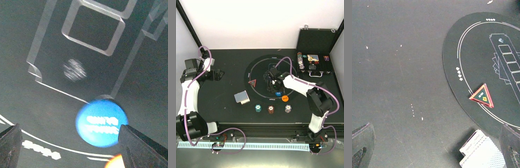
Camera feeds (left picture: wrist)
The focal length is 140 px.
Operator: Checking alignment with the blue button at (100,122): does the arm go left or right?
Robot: Right
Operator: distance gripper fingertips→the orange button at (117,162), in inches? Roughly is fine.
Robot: 3 inches
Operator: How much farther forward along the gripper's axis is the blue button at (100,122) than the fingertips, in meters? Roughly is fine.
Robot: 0.03 meters
